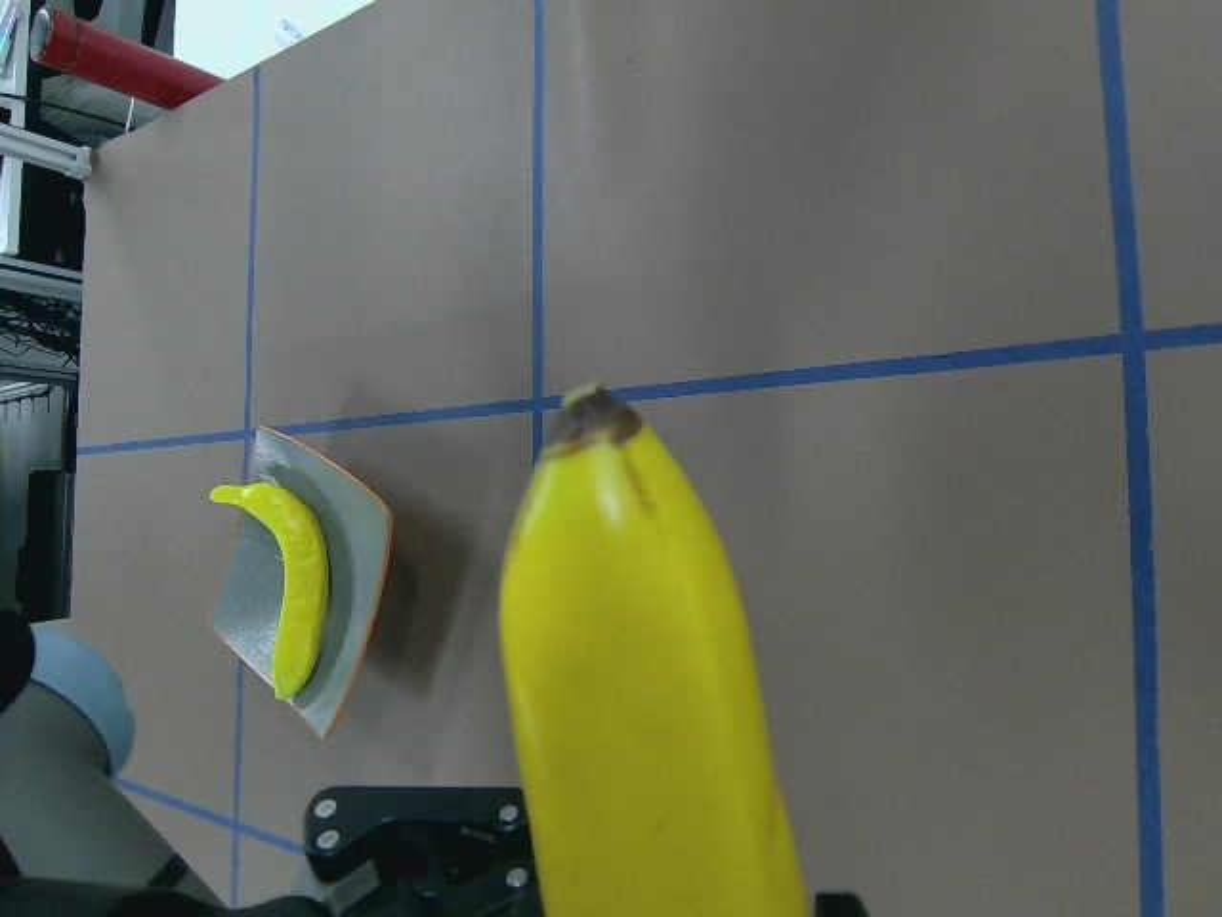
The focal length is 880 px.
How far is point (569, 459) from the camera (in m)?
0.13
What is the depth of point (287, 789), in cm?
85.1
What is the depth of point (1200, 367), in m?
0.43
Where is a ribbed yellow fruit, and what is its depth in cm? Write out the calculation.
Position in the image: (655, 803)
Edges: (509, 693), (750, 640)
Apparent size = √((750 − 509)² + (693 − 640)²) = 247 px
Physical size ≈ 3.6 cm
Depth = focal length × physical size / apparent size = 880 × 3.6 / 247 = 12.8 cm
